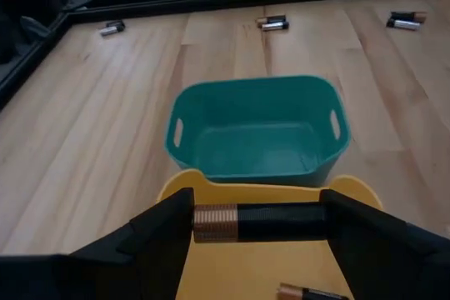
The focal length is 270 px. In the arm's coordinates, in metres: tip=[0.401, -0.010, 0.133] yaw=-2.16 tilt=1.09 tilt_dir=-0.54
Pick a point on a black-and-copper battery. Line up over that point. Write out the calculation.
Black-and-copper battery: pixel (259, 224)
Spot straight below the gripper: (261, 290)
Offset right in the image ~ 0.000 m
Offset up in the image ~ -0.014 m (as if seen from straight overhead; perspective puts the point's pixel above the landing spot)
Image right, in the arm's axes = (cos(yaw), sin(yaw)) = (cos(-2.16), sin(-2.16)) = (-0.556, -0.831)
Image up, in the arm's axes = (-sin(yaw), cos(yaw)) = (0.831, -0.556)
Move = offset right * image right + offset up * image up = 0.000 * (-0.556, -0.831) + (-0.014) * (0.831, -0.556) = (-0.012, 0.008) m
New position = tip + move = (0.401, -0.010) + (-0.012, 0.008) = (0.389, -0.002) m
Distance to move = sqrt((-0.012)**2 + 0.008**2) = 0.014 m
Lined up to begin with (within 0.02 m)? 0.014 < 0.02, so yes
